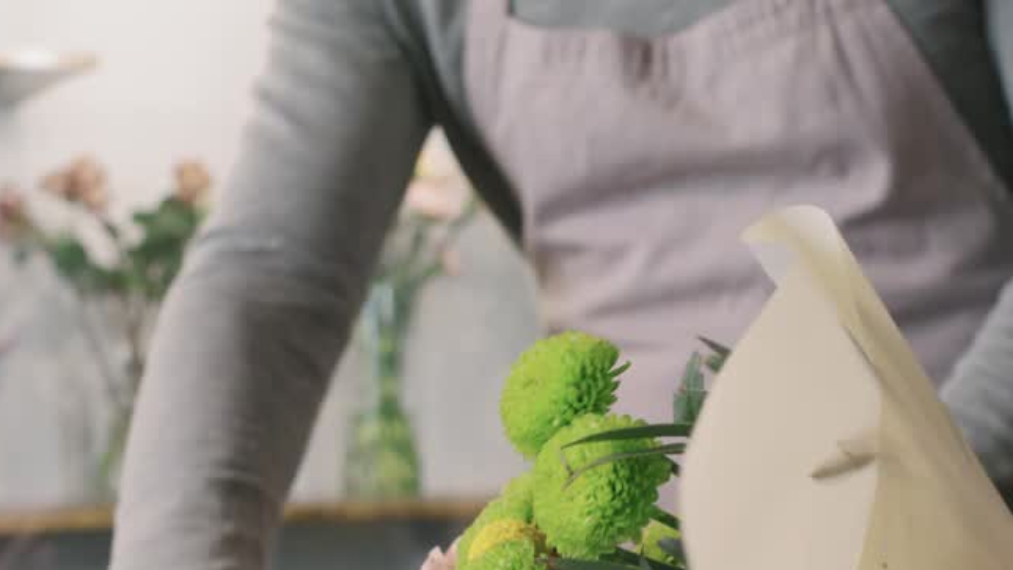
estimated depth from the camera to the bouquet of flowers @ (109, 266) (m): 3.67
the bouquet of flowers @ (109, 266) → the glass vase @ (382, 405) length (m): 0.41
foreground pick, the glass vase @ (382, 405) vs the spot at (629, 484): spot at (629, 484)
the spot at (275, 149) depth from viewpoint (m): 1.99
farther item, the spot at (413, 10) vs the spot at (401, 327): spot at (401, 327)
